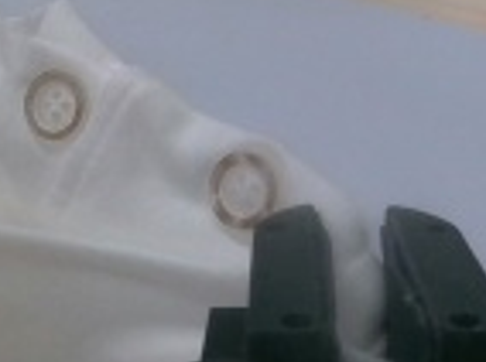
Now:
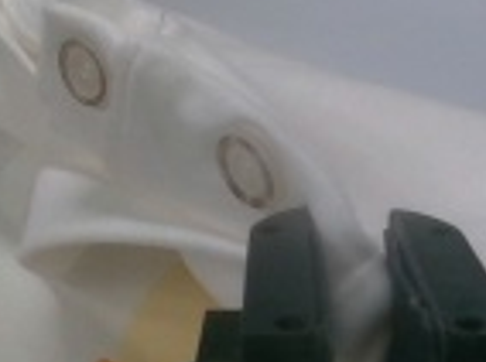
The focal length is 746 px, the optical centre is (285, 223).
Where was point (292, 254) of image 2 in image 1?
on the gripper
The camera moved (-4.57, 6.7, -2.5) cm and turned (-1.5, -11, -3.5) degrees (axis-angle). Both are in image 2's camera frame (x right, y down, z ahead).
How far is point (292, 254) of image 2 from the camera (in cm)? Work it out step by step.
In image 1: it moves with the camera, so can't triangulate
Depth by eye ≈ 9.4 cm
